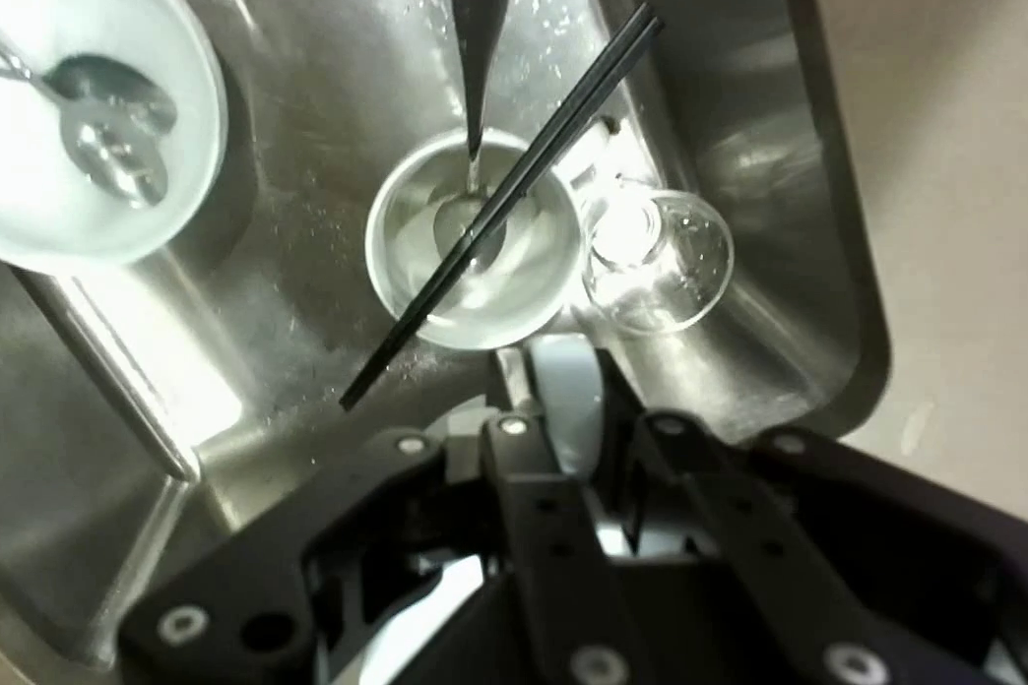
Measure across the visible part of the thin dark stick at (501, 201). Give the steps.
Physical span ≈ 24.0 cm
Edge pixels: (340, 403), (653, 14)
Span in pixels = √((653 - 340)² + (403 - 14)²) = 499 px
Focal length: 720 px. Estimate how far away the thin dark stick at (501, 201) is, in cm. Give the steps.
Depth = focal length × physical span / span in pixels = 720 × 24.0 / 499 = 34.6 cm
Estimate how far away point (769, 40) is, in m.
0.254
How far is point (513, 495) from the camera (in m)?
0.100
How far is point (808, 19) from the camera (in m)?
0.226
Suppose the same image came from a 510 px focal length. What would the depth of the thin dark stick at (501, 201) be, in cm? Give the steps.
Depth = focal length × physical span / span in pixels = 510 × 24.0 / 499 = 24.5 cm
